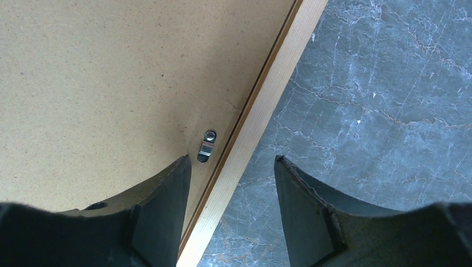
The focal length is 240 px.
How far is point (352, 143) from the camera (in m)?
0.201
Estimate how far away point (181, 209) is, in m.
0.122
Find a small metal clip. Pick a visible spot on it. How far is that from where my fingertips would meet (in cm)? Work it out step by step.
Where the fingertips would meet: pixel (232, 161), depth ≈ 15.0 cm
Small metal clip: pixel (205, 151), depth ≈ 15.7 cm
Forward = object depth − fingertip depth = 15.7 − 15.0 = 0.7 cm
Right of the fingertips ≈ -1.7 cm
Down from the fingertips ≈ -0.6 cm
Total distance = √(forward² + right² + down²) = √(0.7² + (-1.7)² + (-0.6)²) = 1.9 cm
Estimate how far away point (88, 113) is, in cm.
13.4
